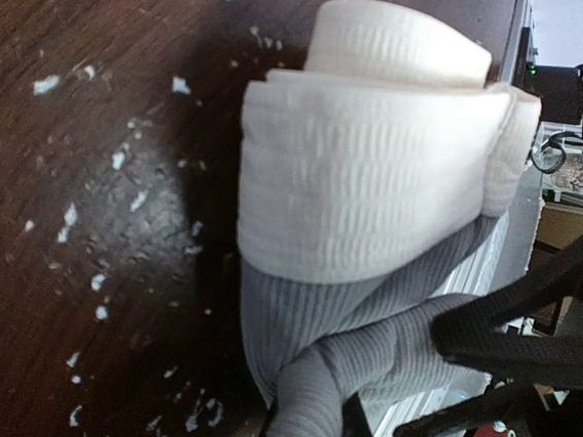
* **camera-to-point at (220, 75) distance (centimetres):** 6.7
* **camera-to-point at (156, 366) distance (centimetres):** 6.7
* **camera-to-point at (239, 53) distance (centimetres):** 6.9
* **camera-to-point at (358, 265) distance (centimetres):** 6.3
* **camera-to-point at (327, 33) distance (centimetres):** 6.1
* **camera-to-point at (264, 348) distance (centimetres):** 7.5
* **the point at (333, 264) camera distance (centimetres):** 6.3
